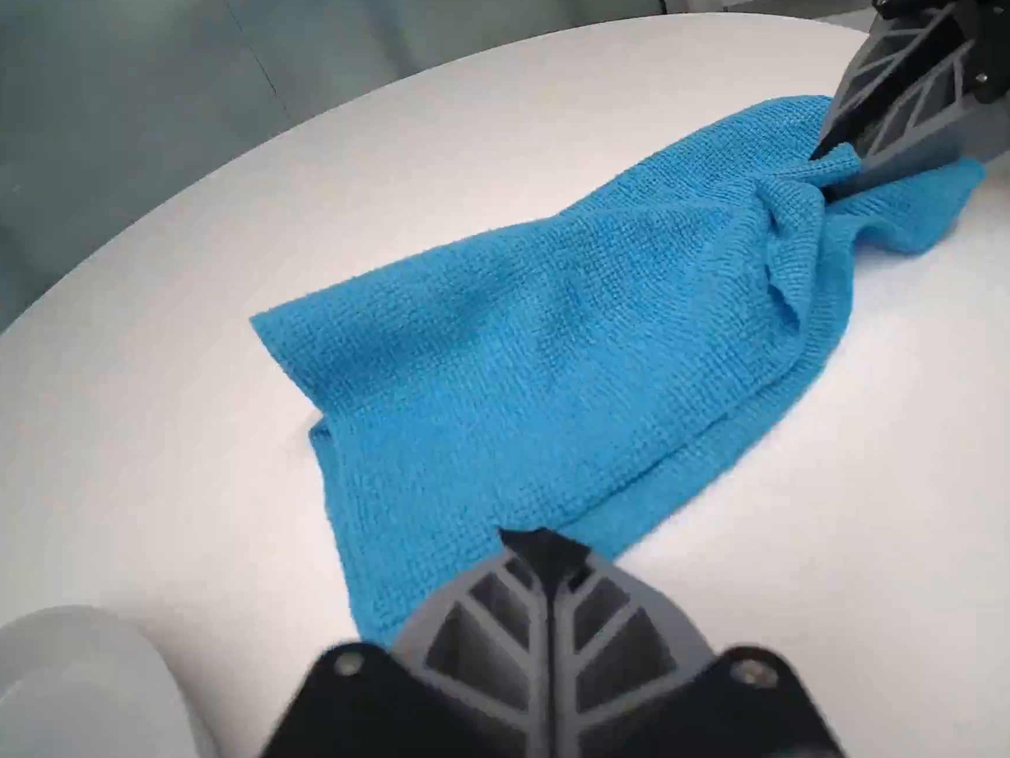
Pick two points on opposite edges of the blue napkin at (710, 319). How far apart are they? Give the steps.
True size ≈ 20.6 cm
Edge pixels: (324, 482), (955, 216)
Apparent size = √((955 − 324)² + (482 − 216)²) = 685 px
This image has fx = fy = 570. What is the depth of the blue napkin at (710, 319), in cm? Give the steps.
Depth = focal length × true size ÷ apparent size = 570 × 20.6 ÷ 685 = 17.1 cm
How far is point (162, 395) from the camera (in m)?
0.258
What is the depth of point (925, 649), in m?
0.090
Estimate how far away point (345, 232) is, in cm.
32.8
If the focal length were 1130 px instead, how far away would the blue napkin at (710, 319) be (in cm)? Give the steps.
Depth = focal length × true size ÷ apparent size = 1130 × 20.6 ÷ 685 = 34.0 cm
